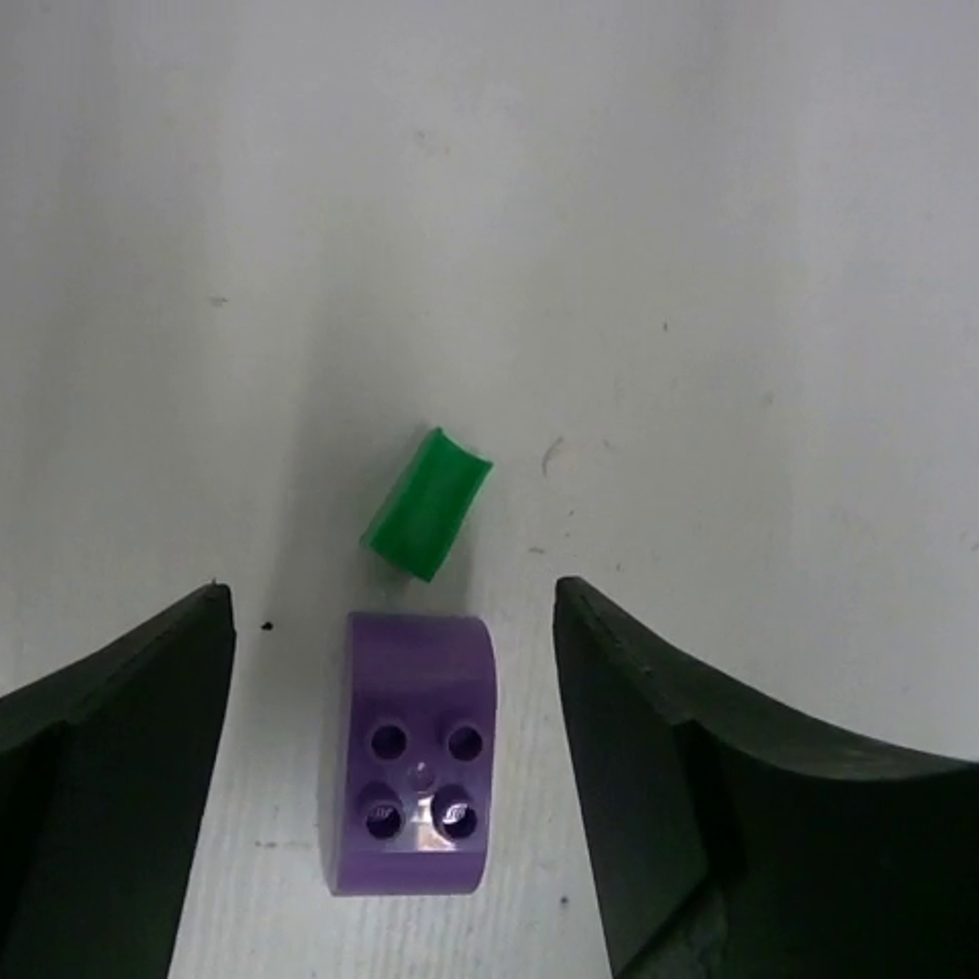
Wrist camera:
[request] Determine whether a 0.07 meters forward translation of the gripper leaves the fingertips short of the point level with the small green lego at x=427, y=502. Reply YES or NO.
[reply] NO
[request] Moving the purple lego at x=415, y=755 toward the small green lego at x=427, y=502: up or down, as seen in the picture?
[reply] up
